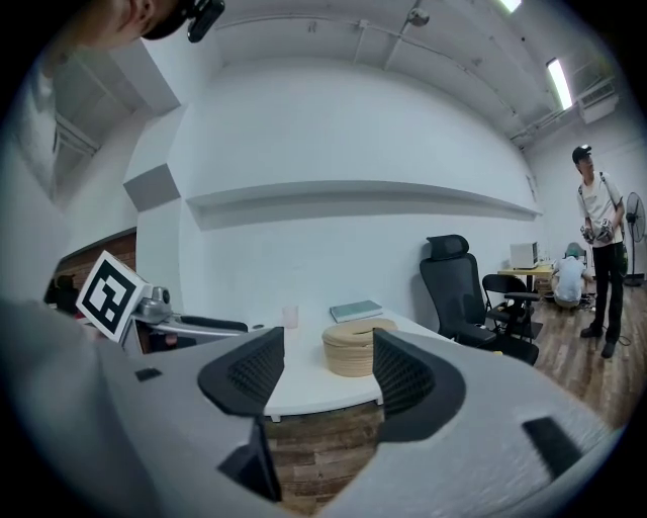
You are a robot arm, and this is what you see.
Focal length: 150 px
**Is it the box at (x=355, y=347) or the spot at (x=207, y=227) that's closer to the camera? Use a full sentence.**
When the box at (x=355, y=347) and the spot at (x=207, y=227) are compared by distance to the camera, the closer is the box at (x=355, y=347).

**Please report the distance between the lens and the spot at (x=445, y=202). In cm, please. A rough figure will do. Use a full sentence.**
Along the camera's viewing axis, the spot at (x=445, y=202) is 109 cm out.

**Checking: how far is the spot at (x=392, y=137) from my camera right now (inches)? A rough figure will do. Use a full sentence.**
From where the picture was taken, the spot at (x=392, y=137) is about 35 in away.

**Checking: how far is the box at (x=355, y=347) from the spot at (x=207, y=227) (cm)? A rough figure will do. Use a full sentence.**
The actual distance between the box at (x=355, y=347) and the spot at (x=207, y=227) is close to 102 cm.

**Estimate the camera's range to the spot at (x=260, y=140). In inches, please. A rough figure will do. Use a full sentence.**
The camera sees the spot at (x=260, y=140) at a depth of 29 in.

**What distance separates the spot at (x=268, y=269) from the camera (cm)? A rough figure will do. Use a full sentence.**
The spot at (x=268, y=269) has a depth from the camera of 85 cm.

